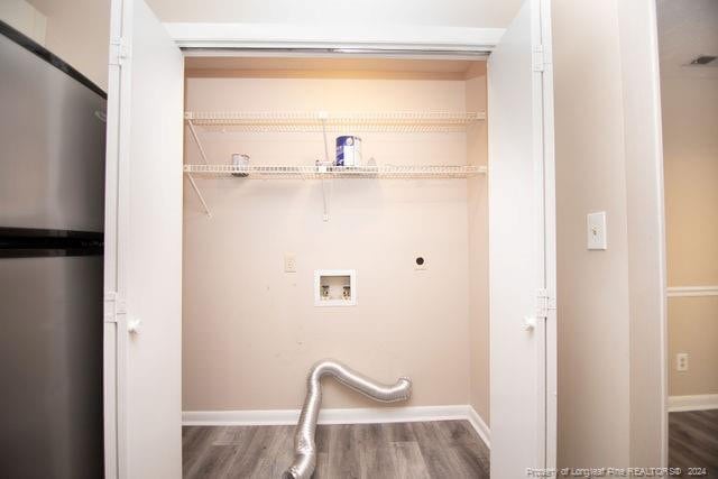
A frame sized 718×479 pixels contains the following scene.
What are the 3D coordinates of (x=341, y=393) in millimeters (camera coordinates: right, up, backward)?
(-124, -1094, -1920)

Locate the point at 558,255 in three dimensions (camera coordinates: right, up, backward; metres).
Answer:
(0.83, -0.07, -1.12)

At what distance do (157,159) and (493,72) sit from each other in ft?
4.97

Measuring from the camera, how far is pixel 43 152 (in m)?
0.89

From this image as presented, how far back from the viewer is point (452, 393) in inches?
77.0

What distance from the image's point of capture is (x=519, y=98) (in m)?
1.02

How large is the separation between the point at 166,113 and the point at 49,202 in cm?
52

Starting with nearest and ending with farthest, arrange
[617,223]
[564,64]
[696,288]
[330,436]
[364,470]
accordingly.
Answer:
[696,288]
[617,223]
[564,64]
[364,470]
[330,436]

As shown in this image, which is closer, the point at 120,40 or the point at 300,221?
the point at 120,40

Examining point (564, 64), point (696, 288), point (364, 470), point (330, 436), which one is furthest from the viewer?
point (330, 436)

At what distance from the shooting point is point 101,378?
43.4 inches

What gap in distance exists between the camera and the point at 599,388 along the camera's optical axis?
0.95 meters

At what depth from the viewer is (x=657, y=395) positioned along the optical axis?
779 millimetres

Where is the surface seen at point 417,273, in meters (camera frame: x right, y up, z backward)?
(0.43, -0.25, -1.97)

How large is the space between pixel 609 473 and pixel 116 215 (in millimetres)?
1855

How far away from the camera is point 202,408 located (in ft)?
6.20

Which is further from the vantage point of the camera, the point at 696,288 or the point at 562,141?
the point at 562,141

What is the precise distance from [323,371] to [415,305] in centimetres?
79

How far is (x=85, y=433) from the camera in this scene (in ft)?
3.32

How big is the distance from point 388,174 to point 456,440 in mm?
1804

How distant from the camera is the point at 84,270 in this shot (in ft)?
3.39

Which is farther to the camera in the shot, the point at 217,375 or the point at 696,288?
the point at 217,375

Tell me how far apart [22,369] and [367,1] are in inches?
73.1
